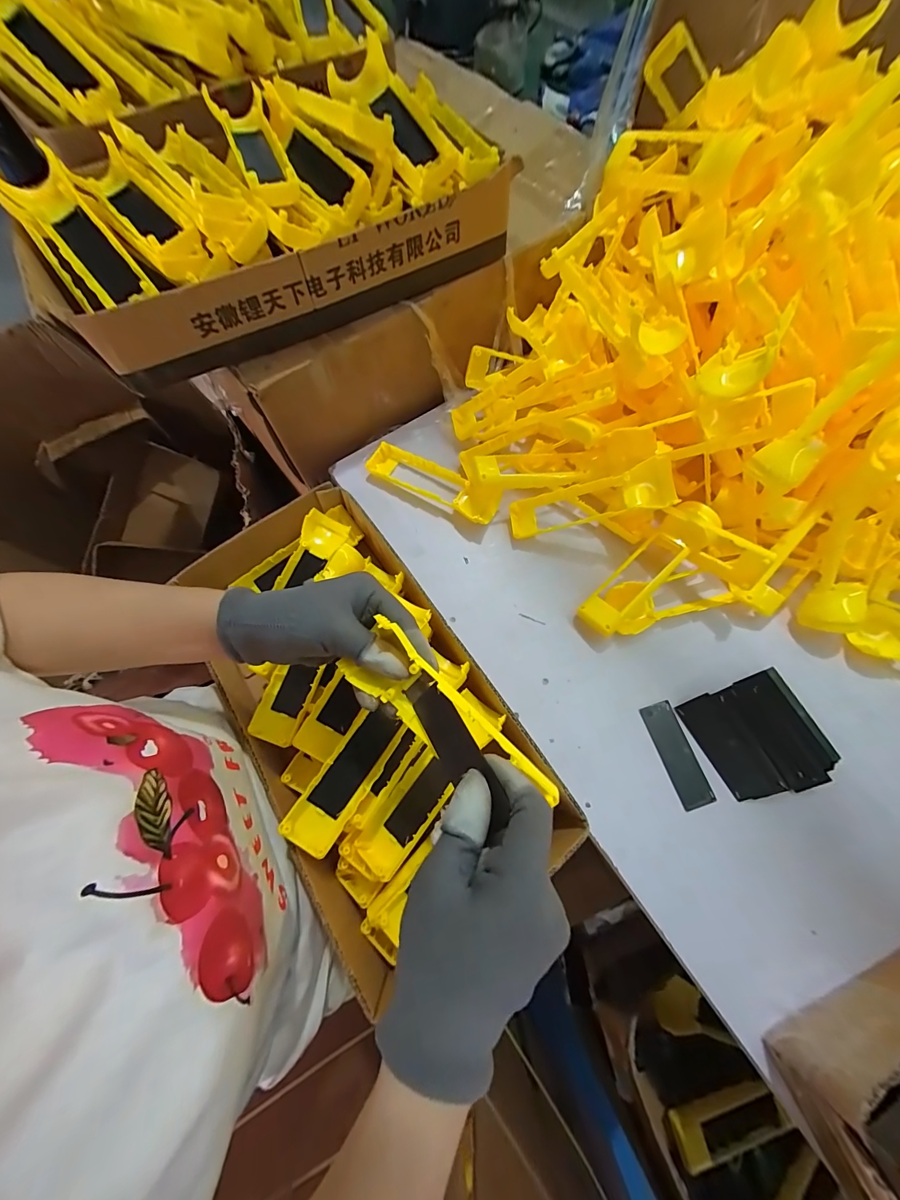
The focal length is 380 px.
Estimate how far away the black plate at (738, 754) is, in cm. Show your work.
Opposite edges: (695, 698), (765, 797)
Real size ≈ 11.1 cm
Size in the image = √((765 − 695)² + (797 − 698)²) = 121 px
Depth = focal length × real size ÷ size in the image = 380 × 11.1 ÷ 121 = 34.9 cm
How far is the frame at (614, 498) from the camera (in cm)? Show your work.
Opposite edges: (509, 517), (674, 481)
Real size ≈ 17.7 cm
Size in the image = √((674 − 509)² + (517 − 481)²) = 169 px
Depth = focal length × real size ÷ size in the image = 380 × 17.7 ÷ 169 = 39.8 cm
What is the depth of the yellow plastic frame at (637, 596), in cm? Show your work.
Opposite edges: (590, 631), (686, 542)
Real size ≈ 13.1 cm
Size in the image = √((686 − 590)² + (631 − 542)²) = 131 px
Depth = focal length × real size ÷ size in the image = 380 × 13.1 ÷ 131 = 38.0 cm
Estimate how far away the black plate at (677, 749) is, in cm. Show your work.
Opposite edges: (652, 704), (702, 807)
Real size ≈ 10.6 cm
Size in the image = √((702 − 652)² + (807 − 704)²) = 114 px
Depth = focal length × real size ÷ size in the image = 380 × 10.6 ÷ 114 = 35.3 cm
